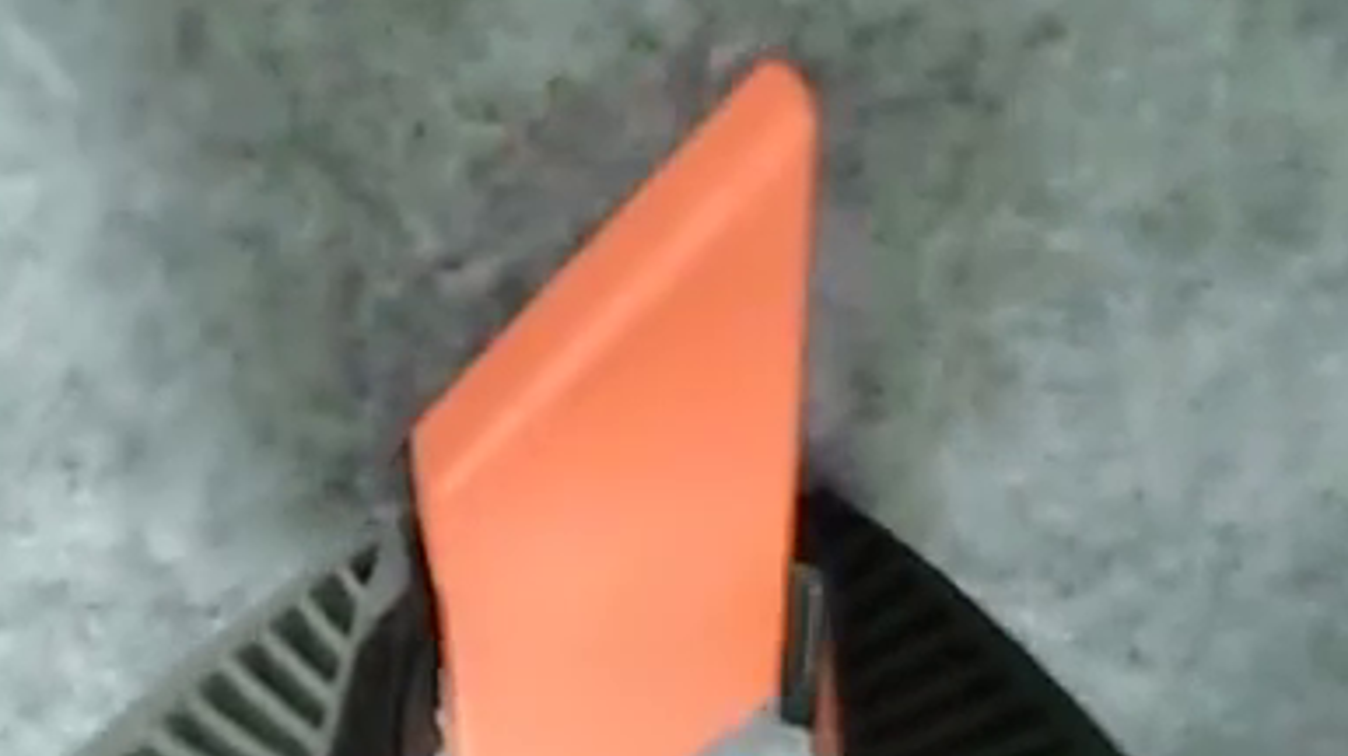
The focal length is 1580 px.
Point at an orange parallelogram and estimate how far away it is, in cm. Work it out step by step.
Pixel: (628, 467)
Edge pixels: (415, 486), (796, 508)
Apparent span = sqrt((796 - 415)^2 + (508 - 486)^2) = 382 px
Actual span: about 2.6 cm
Depth = focal length * actual span / apparent span = 1580 * 2.6 / 382 = 10.8 cm
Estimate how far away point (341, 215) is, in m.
0.098
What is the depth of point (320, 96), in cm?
9.3
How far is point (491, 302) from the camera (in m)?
0.102
